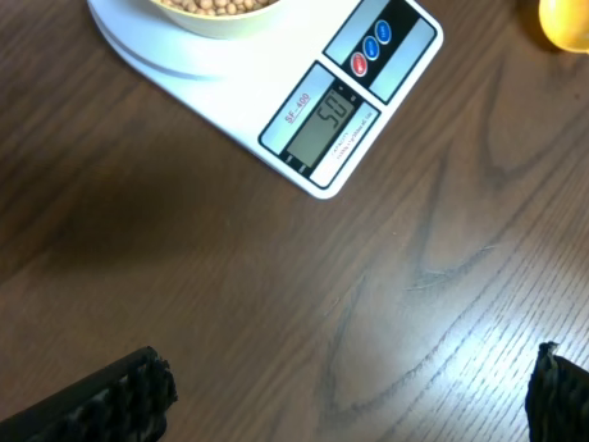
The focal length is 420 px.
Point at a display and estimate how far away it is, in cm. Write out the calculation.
Location: (327, 121)
Endpoints: (298, 159), (344, 97)
Span in the image = sqrt((344 - 298)^2 + (159 - 97)^2) = 77 px
Real span ≈ 5.2 cm
Depth = focal length * real span / span in the image = 420 * 5.2 / 77 = 28.4 cm
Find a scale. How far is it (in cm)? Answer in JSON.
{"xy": [301, 87], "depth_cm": 27.2}
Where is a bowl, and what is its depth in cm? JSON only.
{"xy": [238, 26], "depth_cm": 22.2}
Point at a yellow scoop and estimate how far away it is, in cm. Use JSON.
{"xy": [585, 24], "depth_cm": 31.1}
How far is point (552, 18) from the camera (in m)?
0.31
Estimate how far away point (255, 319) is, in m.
0.28
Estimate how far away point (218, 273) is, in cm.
28.0
